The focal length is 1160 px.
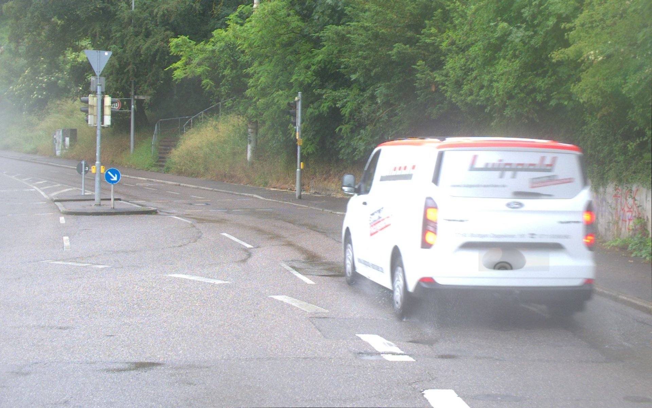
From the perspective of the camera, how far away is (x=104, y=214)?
97.5ft

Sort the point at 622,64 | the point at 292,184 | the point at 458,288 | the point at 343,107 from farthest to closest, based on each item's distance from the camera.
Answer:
the point at 292,184
the point at 343,107
the point at 622,64
the point at 458,288

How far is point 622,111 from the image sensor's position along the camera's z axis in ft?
67.5

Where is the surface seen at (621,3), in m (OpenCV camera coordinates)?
(4.69, -3.06, 18.30)

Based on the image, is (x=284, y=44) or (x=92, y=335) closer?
(x=92, y=335)

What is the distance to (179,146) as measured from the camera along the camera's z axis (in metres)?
53.7

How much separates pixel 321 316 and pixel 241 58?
31267mm

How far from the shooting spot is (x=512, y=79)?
22284 millimetres

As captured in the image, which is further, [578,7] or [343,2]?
[343,2]

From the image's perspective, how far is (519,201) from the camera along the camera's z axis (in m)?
11.0

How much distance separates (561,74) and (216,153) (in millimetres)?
26224

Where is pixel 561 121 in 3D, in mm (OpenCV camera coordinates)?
(4684, -1542, 22956)

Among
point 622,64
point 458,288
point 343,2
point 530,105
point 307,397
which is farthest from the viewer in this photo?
point 343,2

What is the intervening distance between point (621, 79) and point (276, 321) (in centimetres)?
915

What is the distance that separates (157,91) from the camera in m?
54.1

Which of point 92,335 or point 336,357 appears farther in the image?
point 92,335

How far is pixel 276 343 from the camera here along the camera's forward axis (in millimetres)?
10749

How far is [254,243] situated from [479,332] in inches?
447

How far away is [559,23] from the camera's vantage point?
20.7m

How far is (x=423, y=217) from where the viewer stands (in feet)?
38.5

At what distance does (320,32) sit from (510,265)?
26013mm

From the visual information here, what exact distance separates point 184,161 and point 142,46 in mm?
7149

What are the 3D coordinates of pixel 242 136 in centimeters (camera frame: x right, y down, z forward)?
(-328, -254, 4720)
